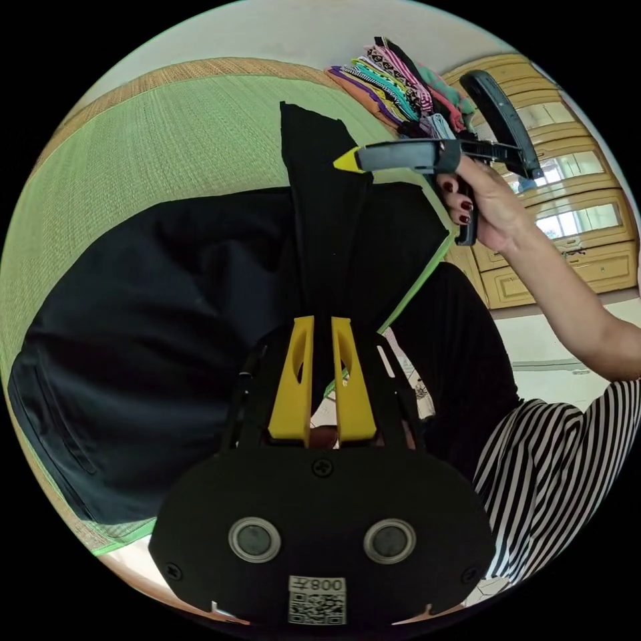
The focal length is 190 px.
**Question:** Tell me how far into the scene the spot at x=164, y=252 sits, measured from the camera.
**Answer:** 13.4 centimeters

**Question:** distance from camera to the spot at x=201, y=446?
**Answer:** 13.4 centimeters

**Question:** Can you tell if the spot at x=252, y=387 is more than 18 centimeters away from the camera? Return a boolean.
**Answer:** false

